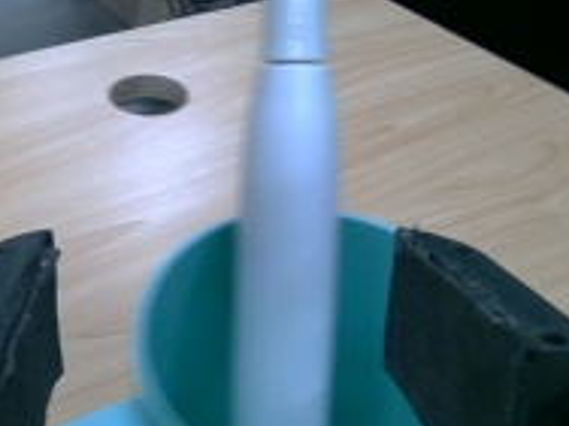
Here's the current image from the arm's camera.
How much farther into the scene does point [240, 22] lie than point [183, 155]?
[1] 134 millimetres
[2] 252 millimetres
[1] 134 millimetres
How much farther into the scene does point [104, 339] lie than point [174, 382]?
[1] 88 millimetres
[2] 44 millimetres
[1] 88 millimetres
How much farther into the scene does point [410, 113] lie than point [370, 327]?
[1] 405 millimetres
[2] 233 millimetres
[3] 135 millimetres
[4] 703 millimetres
[2] 233 millimetres
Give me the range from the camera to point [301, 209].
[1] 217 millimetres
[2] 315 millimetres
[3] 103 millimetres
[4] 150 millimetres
[4] 150 millimetres
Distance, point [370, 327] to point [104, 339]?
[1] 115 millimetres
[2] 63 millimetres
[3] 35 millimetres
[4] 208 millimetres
[1] 115 millimetres
